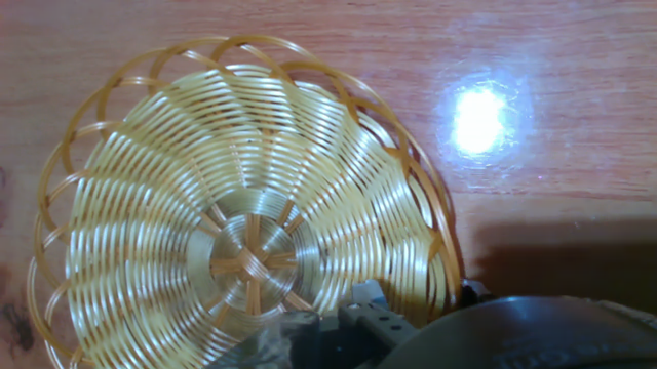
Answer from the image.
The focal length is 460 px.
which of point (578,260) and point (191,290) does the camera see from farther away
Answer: Point (191,290)
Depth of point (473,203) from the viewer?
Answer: Approx. 0.22 metres
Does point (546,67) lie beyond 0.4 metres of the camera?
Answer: No
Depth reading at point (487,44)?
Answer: Approx. 0.22 metres
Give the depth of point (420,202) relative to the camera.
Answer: Approx. 0.21 metres
